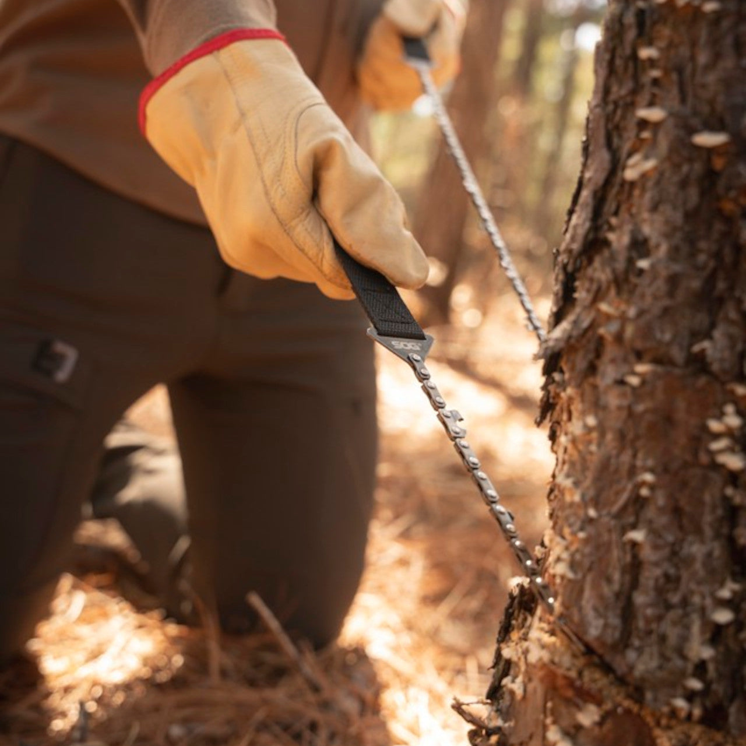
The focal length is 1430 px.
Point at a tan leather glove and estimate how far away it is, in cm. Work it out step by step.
Position in the image: (277, 165)
Endpoints: (176, 65), (402, 287)
Size in pixels = √((402 - 176)² + (287 - 65)²) = 317 px
Real size ≈ 19.3 cm
Distance = focal length × real size / size in pixels = 1430 × 19.3 / 317 = 87.1 cm
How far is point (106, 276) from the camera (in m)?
1.14
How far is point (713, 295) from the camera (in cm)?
73.6
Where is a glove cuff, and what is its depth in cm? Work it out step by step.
Position in the image: (197, 55)
Endpoints: (139, 104), (273, 28)
Size in pixels = √((273 - 139)² + (104 - 28)²) = 154 px
Real size ≈ 9.7 cm
Distance = focal length × real size / size in pixels = 1430 × 9.7 / 154 = 90.1 cm
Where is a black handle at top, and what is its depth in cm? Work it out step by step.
Position in the image: (379, 299)
Endpoints: (334, 239), (412, 338)
Size in pixels = √((412 - 334)² + (338 - 239)²) = 126 px
Real size ≈ 7.2 cm
Distance = focal length × real size / size in pixels = 1430 × 7.2 / 126 = 81.7 cm
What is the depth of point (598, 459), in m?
0.78
